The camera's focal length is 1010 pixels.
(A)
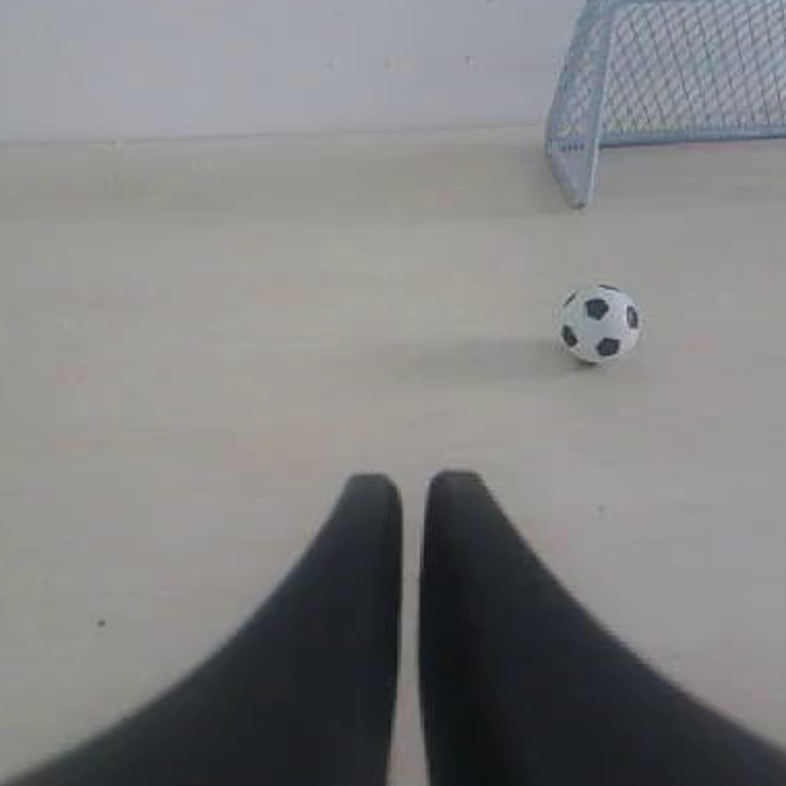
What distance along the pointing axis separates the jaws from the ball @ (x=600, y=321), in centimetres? Approx. 31.1 cm.
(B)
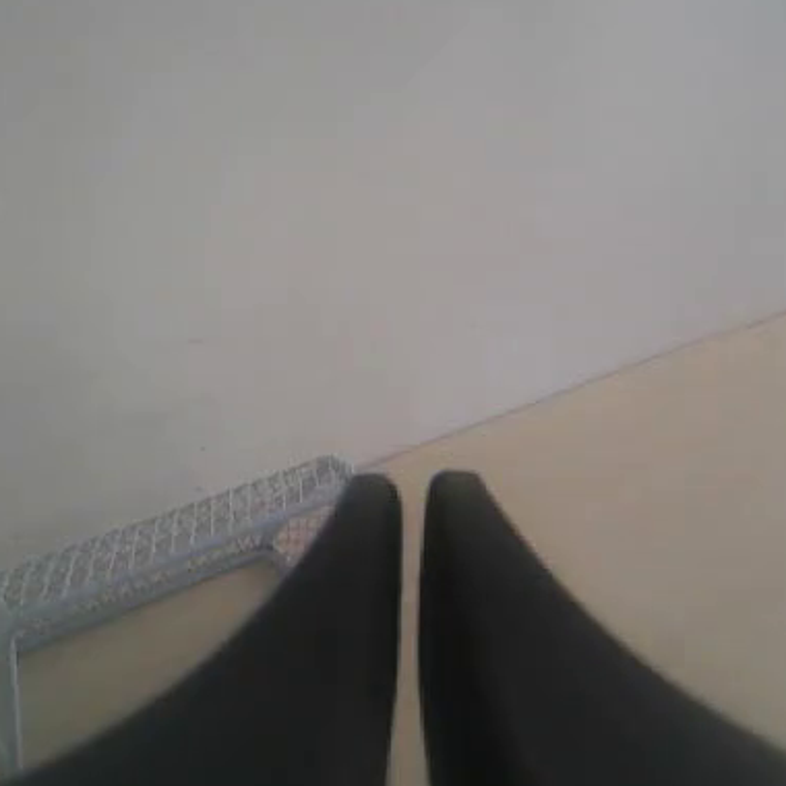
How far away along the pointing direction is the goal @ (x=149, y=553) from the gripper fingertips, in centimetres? Approx. 32.9 cm.
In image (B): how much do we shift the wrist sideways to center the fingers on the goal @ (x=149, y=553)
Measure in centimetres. Left by 13.2 cm.
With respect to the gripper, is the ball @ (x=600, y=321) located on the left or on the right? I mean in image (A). Right.
